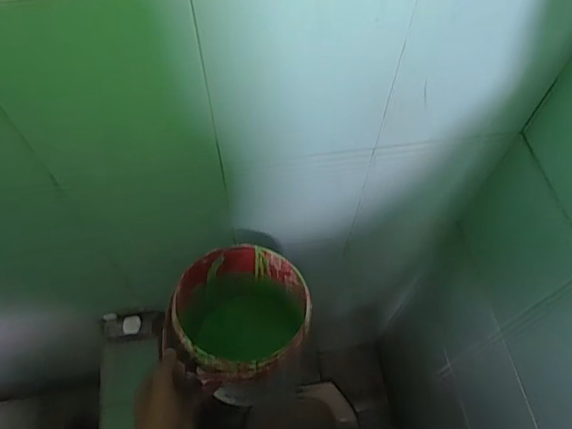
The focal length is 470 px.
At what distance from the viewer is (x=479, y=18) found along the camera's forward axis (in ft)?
1.499

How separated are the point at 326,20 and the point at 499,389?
2.281 feet

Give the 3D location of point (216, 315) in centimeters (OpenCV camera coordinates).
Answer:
(-12.2, 17.8, 81.9)

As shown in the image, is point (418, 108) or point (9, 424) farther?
point (9, 424)

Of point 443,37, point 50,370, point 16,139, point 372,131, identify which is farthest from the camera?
point 50,370

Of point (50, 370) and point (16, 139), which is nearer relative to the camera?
point (16, 139)

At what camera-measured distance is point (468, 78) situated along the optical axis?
52.8 cm

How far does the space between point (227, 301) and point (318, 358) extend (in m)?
0.894

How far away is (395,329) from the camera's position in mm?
1369

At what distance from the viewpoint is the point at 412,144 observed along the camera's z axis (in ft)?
2.017

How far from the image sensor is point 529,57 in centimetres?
51.6

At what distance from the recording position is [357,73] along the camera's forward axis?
51.4cm

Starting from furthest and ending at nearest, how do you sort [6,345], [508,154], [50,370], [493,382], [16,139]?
1. [50,370]
2. [6,345]
3. [16,139]
4. [493,382]
5. [508,154]

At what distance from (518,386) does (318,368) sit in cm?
93.6

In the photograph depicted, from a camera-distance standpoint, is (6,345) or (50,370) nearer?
(6,345)

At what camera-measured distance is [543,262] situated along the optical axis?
643 mm

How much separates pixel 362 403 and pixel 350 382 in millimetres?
75

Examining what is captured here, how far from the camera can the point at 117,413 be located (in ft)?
3.249

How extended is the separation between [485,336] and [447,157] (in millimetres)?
367

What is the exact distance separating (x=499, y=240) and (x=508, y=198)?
0.080 meters

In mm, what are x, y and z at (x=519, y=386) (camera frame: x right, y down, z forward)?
(370, 272, 737)

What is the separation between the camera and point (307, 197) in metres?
0.727

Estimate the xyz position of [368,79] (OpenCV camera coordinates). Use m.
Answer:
(0.092, -0.151, 0.519)
